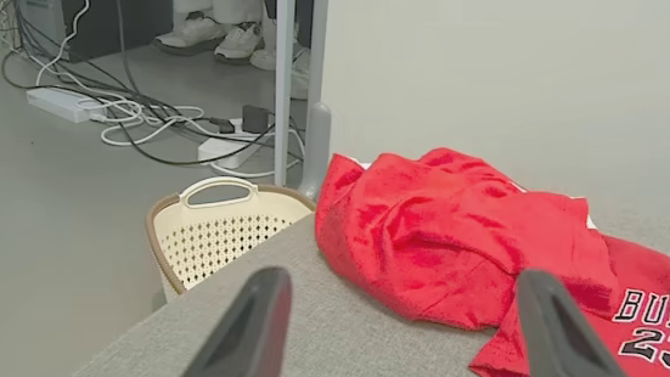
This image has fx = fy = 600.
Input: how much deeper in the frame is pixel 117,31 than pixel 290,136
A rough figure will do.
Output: around 73 cm
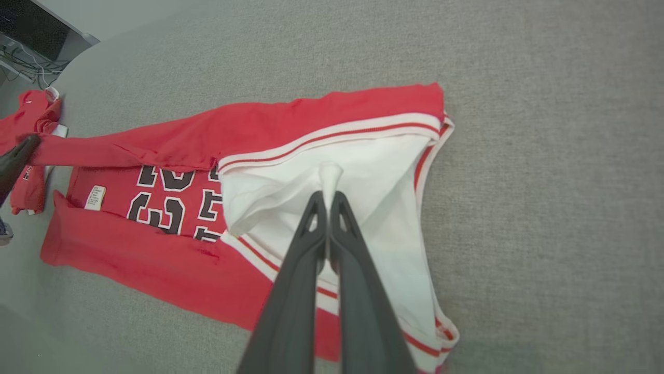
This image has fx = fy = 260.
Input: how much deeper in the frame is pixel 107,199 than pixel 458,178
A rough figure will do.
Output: around 11 cm
